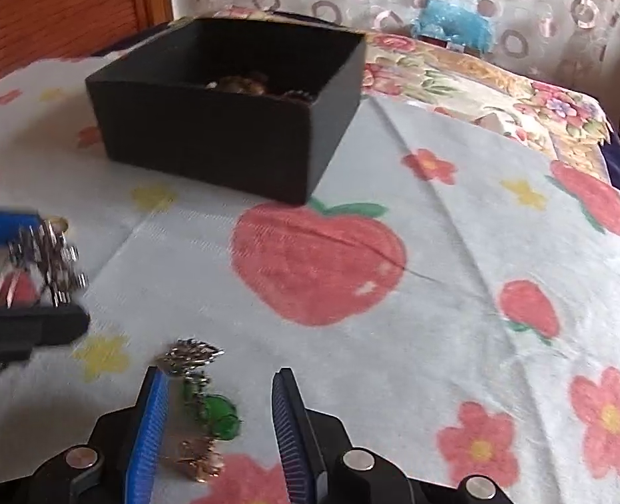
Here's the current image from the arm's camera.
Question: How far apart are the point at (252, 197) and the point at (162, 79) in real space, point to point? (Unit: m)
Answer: 0.116 m

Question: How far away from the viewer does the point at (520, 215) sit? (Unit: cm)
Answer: 21.6 cm

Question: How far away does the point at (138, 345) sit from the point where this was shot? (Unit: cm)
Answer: 14.0 cm

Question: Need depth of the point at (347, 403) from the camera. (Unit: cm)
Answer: 13.4 cm

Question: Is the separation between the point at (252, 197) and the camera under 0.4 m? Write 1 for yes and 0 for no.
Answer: 1

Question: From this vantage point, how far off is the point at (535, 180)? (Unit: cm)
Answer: 24.5 cm

